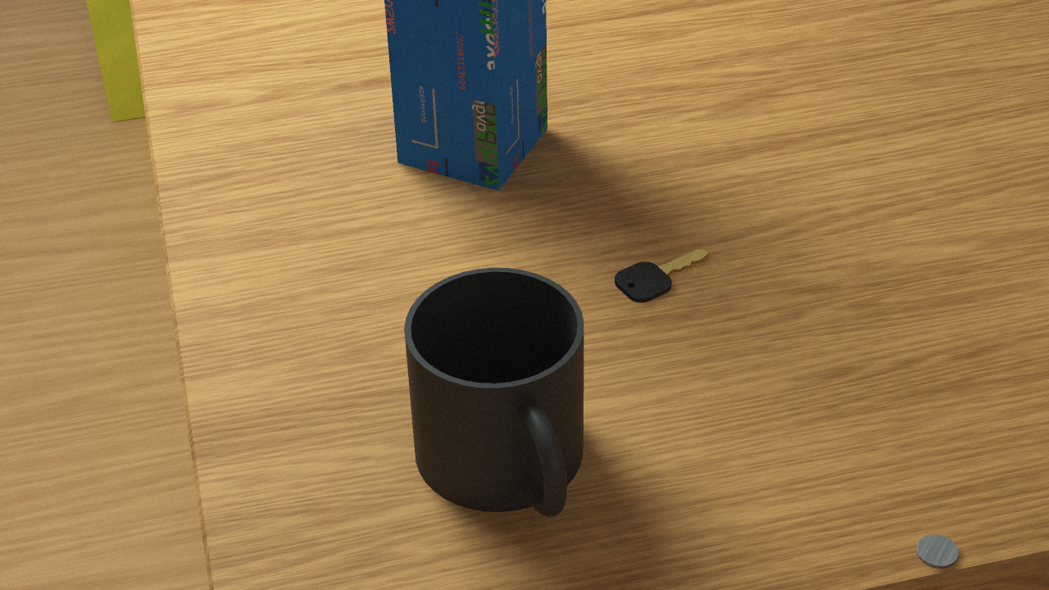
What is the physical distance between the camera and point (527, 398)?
75.6 centimetres

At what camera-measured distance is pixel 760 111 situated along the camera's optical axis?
1.04 m

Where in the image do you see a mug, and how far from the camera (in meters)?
(501, 420), 0.761 meters

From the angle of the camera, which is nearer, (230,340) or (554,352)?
(554,352)

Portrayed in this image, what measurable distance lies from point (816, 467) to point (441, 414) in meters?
0.18

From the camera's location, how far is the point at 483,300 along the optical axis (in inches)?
32.20

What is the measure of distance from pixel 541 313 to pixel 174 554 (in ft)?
3.77

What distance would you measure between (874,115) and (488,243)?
0.26m

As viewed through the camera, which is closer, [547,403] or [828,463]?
[547,403]

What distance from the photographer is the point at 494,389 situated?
74.8 centimetres

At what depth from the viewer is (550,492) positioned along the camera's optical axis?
2.448 feet

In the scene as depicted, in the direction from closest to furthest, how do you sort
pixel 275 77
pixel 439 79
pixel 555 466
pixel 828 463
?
pixel 555 466
pixel 828 463
pixel 439 79
pixel 275 77

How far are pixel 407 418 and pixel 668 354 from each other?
138 mm

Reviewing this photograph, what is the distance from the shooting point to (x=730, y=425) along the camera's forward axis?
84.0cm

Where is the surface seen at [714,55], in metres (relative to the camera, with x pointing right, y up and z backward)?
(0.120, 0.151, -1.087)

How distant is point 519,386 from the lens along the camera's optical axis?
2.459 feet

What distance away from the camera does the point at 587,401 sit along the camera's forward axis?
85.4cm

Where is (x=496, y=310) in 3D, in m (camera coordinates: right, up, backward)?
(-0.014, -0.007, -0.823)

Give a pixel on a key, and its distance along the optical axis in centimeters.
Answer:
[653,276], 92.1 centimeters
